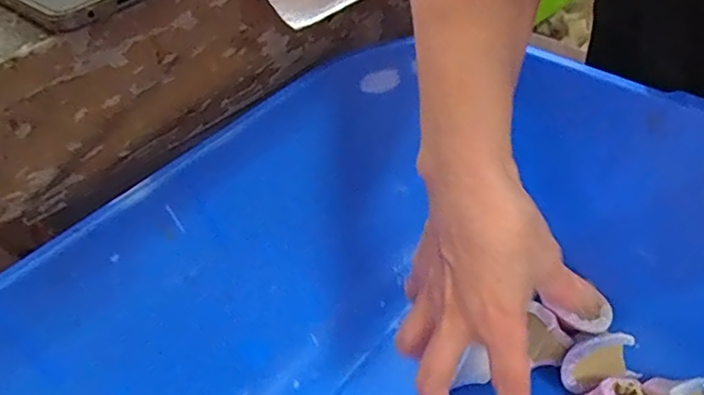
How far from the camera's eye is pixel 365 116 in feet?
1.47

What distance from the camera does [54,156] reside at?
0.34m

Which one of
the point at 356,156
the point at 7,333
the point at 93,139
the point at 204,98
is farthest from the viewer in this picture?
the point at 356,156

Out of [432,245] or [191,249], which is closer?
[432,245]

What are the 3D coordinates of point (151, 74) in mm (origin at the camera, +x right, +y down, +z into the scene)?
(-121, -75, 361)

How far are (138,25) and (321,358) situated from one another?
256mm

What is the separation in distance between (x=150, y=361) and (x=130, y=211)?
97mm

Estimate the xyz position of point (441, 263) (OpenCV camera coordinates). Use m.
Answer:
(0.048, 0.035, 0.308)

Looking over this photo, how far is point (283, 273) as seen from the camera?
1.383 feet

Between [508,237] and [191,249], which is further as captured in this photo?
[191,249]

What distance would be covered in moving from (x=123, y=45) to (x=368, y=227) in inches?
8.53

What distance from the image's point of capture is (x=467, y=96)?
0.925 feet

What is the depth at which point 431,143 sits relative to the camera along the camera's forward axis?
0.976 feet

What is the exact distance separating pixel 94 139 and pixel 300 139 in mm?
132

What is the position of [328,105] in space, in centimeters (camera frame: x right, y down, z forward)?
(-1.7, -6.7, 42.6)

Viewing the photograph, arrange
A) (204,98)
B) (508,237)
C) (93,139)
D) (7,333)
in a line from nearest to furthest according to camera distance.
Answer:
1. (508,237)
2. (7,333)
3. (93,139)
4. (204,98)

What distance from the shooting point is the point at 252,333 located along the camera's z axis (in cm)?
40.7

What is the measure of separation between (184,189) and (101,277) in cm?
6.8

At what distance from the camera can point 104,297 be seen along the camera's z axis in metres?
0.34

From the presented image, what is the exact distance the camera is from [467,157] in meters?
0.28

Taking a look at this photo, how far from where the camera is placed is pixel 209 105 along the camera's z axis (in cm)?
39.9

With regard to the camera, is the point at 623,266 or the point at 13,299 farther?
the point at 623,266

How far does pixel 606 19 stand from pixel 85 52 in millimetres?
410
